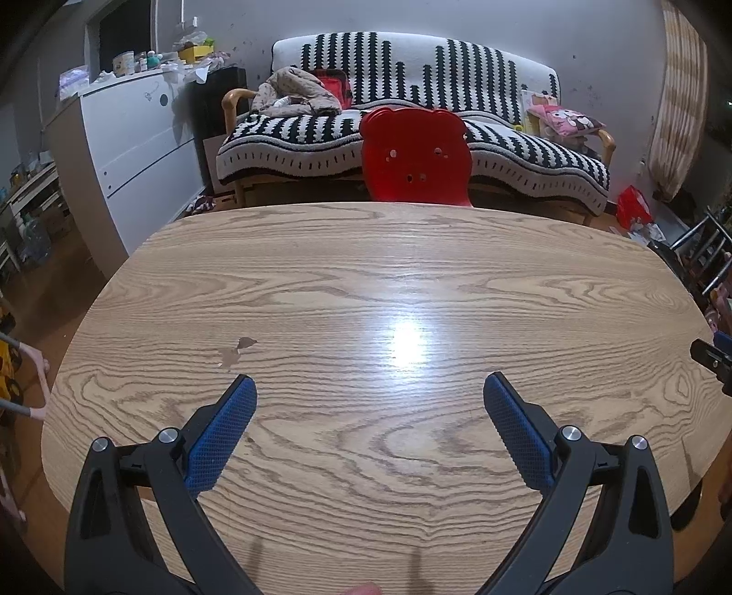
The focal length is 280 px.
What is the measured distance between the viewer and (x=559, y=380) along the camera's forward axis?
22.1cm

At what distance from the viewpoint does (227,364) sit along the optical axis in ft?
0.77

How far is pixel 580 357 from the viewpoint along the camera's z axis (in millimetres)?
238

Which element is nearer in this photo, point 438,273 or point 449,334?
point 449,334

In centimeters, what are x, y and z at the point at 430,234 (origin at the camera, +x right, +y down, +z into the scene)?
(8.9, -8.9, 38.6)

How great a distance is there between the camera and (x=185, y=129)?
1.08 m

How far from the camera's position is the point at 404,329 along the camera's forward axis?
26.8 centimetres

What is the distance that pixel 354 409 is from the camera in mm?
210

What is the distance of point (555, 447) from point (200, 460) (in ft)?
0.34

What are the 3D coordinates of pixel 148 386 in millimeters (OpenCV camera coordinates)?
(-219, 88, 206)

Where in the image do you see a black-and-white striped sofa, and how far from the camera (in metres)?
(411, 82), 1.087 metres

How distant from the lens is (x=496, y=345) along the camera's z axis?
0.25 meters

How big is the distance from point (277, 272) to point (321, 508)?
0.26 metres

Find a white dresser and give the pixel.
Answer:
(133, 151)

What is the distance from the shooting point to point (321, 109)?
0.92m

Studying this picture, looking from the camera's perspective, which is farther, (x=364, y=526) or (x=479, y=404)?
(x=479, y=404)

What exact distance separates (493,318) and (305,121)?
0.96m

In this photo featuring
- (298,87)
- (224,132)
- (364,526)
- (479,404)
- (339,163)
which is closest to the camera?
(364,526)

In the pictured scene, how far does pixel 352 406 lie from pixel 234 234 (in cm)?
31.7

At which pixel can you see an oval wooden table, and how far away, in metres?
(366, 274), 0.323 metres
